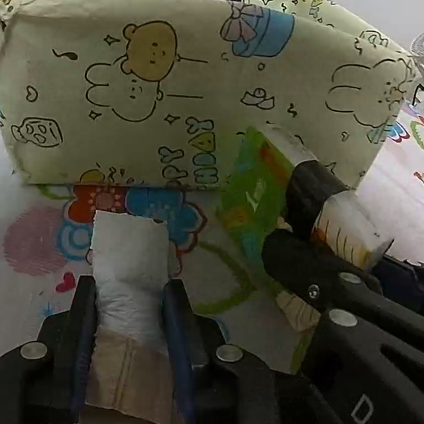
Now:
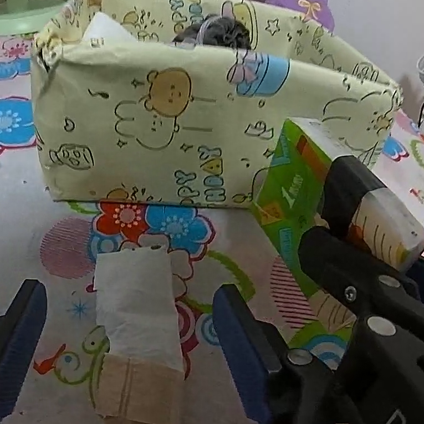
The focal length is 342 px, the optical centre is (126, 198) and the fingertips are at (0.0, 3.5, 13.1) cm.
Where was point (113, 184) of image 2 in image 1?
[86, 164]
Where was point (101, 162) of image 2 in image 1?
[71, 138]
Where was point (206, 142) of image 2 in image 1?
[195, 112]
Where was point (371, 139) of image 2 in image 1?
[382, 114]
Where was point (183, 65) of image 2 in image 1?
[166, 16]
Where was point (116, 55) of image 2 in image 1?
[85, 6]
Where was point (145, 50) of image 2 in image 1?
[121, 0]
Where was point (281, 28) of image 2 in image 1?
out of view
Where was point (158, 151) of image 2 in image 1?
[139, 124]
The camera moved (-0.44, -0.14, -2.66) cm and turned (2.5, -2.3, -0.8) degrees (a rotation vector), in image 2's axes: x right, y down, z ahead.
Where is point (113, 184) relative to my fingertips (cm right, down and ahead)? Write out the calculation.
Match in image 1: (86, 164)
Lens distortion: too large to triangulate
Depth by eye ≈ 18.3 cm
Right of the camera = (x − centre x) × depth / focal length = (113 − 126) × 18.3 / 342 = -0.7 cm
Down from the camera = (y − centre y) × depth / focal length = (184 − 198) × 18.3 / 342 = -0.7 cm
From the fingertips = (right, down, depth) − fingertips = (-0.7, -0.7, 18.3) − (0.0, 3.5, 13.1) = (-0.7, -4.2, 5.2) cm
Would closing now pinch that exact spot? no
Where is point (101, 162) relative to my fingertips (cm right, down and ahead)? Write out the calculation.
Match in image 1: (71, 138)
Lens distortion: small
Without the rotation = (71, 138) rotated by (-2.5, 2.3, 0.8) degrees = (86, 153)
Disparity in x = 86 − 101 = -15 px
Pixels from centre = 86 − 126 = -40 px
Depth = (focal length × move right − pixels from centre × move ahead) / disparity = (342 × (-0.44) − (-40) × (-2.66)) / (-15) = (-150.48 − 106.4) / (-15) = -256.88 / (-15) = 17.1 cm
Right of the camera = (x − centre x) × depth / focal length = (101 − 126) × 17.1 / 342 = -1.3 cm
Down from the camera = (y − centre y) × depth / focal length = (162 − 198) × 17.1 / 342 = -1.8 cm
From the fingertips = (right, down, depth) − fingertips = (-1.3, -1.8, 17.1) − (0.0, 3.5, 13.1) = (-1.3, -5.3, 4.0) cm
Would closing now pinch that exact spot? no
